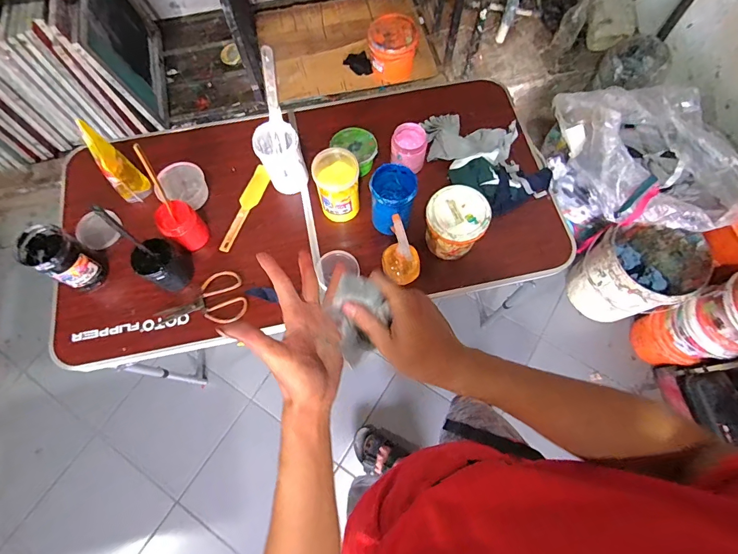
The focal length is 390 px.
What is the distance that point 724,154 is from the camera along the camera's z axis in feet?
3.753

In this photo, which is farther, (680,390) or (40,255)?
(680,390)

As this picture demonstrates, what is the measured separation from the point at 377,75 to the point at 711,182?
4.394ft

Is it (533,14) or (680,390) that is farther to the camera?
(533,14)

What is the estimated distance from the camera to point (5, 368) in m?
1.489

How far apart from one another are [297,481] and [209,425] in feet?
4.133

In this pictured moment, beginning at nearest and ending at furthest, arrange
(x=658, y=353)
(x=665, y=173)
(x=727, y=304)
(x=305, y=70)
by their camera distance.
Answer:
(x=727, y=304) → (x=665, y=173) → (x=658, y=353) → (x=305, y=70)

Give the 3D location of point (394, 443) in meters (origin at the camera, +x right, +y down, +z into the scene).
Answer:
(0.091, 0.585, 1.368)

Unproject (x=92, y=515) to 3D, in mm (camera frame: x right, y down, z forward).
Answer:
(-938, 809, 1317)

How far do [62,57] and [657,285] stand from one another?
2240 mm

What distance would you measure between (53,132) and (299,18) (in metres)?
1.221

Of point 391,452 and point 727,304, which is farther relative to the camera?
point 391,452

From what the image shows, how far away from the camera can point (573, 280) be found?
59.23 inches

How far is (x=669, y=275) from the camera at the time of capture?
138.8 cm

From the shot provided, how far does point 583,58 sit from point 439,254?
4.902ft

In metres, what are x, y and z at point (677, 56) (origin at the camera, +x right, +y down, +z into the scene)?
(1.231, -0.880, 1.548)

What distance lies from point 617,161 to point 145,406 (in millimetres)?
1800

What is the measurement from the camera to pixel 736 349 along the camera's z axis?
1.099 m

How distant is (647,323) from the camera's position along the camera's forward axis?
1.384 meters

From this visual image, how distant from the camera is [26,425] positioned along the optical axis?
1.441 metres

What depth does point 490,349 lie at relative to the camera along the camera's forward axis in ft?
5.010

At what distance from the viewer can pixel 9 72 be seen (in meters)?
1.392

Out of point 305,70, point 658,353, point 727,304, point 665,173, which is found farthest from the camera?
point 305,70
